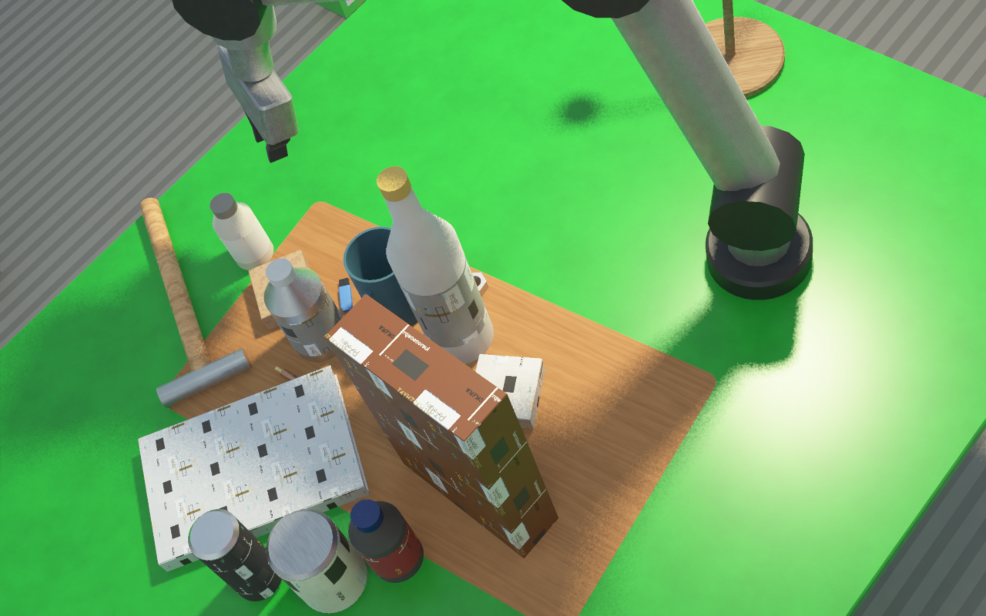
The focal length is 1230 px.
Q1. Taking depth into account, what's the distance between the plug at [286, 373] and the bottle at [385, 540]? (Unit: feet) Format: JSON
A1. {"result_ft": 1.0}

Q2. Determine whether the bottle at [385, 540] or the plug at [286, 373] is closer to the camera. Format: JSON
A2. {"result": "bottle"}

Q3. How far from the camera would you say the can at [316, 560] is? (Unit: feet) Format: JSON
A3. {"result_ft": 3.9}

